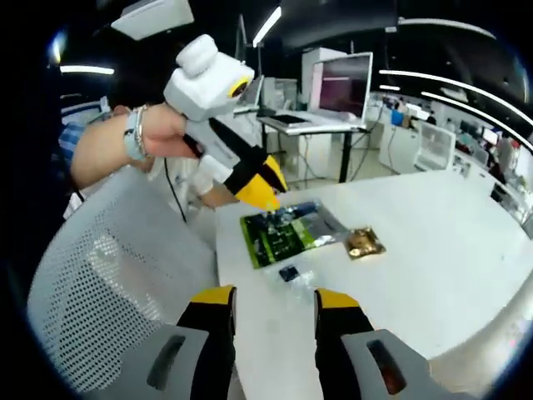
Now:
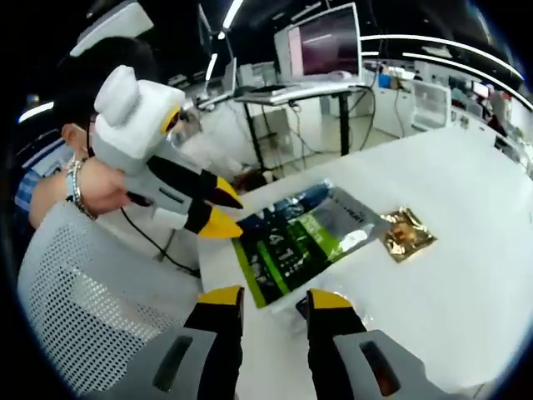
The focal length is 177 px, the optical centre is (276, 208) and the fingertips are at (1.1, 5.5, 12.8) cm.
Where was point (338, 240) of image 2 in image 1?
[314, 238]
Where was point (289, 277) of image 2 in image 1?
[277, 254]
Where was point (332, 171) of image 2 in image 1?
[325, 193]
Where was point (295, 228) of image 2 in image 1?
[286, 227]
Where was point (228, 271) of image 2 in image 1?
[236, 244]
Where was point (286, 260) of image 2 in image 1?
[277, 244]
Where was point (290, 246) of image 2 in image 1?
[281, 237]
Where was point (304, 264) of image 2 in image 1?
[289, 249]
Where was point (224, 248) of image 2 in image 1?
[234, 229]
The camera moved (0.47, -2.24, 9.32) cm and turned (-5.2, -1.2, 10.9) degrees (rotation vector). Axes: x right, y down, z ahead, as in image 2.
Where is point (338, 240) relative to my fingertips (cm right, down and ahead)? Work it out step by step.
Match in image 1: (314, 238)
Lens distortion: small
With the camera's turn undone = (314, 238) rotated by (5.2, 1.2, -10.9) degrees = (321, 214)
Shift in y = 214 - 240 = -26 px
Pixels from centre = 214 - 208 = 6 px
Depth = (focal length * move down - pixels from centre * move ahead) / shift = (177 * (-2.24) - 6 * 9.32) / (-26) = (-396.48 - 55.92) / (-26) = -452.4 / (-26) = 17.4 cm
Right of the camera: about 6.4 cm
Down from the camera: about 3.3 cm
Offset = (right, down, depth) - fingertips = (6.4, 3.3, 17.4) - (1.1, 5.5, 12.8) = (5.3, -2.2, 4.6) cm
If I closed now, would that point be between the fingertips? no
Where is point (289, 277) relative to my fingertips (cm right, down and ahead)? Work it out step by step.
Match in image 1: (277, 254)
Lens distortion: small
With the camera's turn undone = (277, 254) rotated by (5.2, 1.2, -10.9) degrees = (288, 236)
Shift in y = 236 - 277 = -41 px
Pixels from centre = 236 - 208 = 28 px
Depth = (focal length * move down - pixels from centre * move ahead) / shift = (177 * (-2.24) - 28 * 9.32) / (-41) = (-396.48 - 260.96) / (-41) = -657.44 / (-41) = 16.0 cm
Right of the camera: about 1.2 cm
Down from the camera: about 6.6 cm
Offset = (right, down, depth) - fingertips = (1.2, 6.6, 16.0) - (1.1, 5.5, 12.8) = (0.1, 1.1, 3.2) cm
If I closed now, would that point be between the fingertips? no
